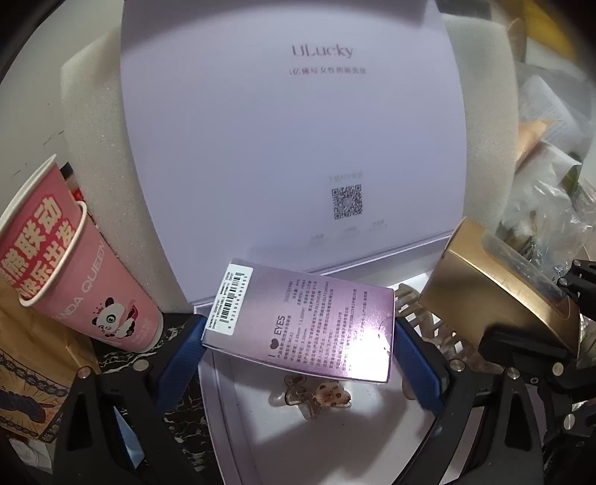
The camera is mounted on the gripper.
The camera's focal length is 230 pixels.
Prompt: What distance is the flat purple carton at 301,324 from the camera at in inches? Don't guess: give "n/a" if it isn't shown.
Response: 4.0 inches.

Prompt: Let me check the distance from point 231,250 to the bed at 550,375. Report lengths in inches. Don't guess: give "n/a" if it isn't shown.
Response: n/a

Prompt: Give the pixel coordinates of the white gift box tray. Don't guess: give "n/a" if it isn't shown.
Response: 223,410

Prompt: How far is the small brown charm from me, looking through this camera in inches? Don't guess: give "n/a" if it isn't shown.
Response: 4.9 inches.

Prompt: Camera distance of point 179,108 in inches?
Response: 3.4 inches.

